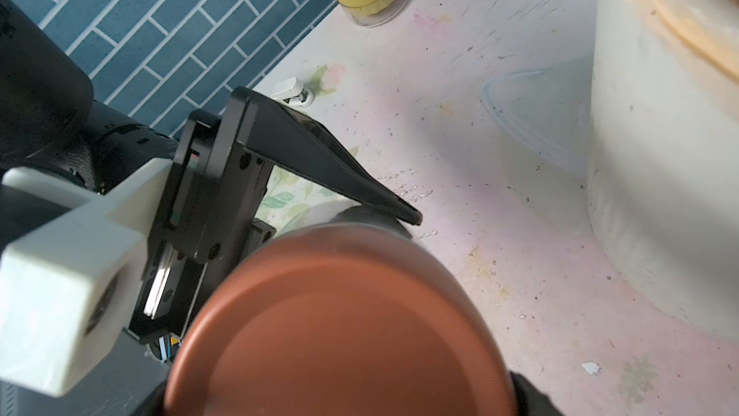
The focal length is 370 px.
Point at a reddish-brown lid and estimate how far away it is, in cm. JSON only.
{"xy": [339, 385], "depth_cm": 7.6}
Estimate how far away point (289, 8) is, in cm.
64.2
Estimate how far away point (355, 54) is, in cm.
57.2
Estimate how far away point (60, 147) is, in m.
0.17
